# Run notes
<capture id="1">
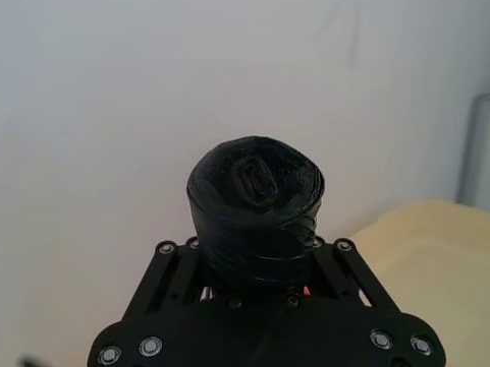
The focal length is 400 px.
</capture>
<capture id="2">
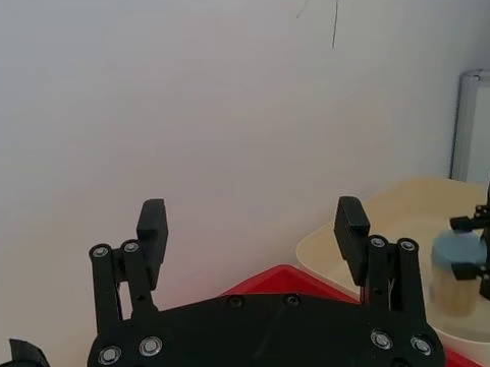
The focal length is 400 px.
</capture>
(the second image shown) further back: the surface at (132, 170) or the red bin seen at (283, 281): The red bin seen at (283, 281)
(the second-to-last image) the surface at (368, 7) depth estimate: 495 millimeters
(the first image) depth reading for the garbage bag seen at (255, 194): 132 millimeters
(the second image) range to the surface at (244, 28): 450 millimeters
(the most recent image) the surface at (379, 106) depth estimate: 653 millimeters
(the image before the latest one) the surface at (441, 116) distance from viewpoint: 669 millimeters
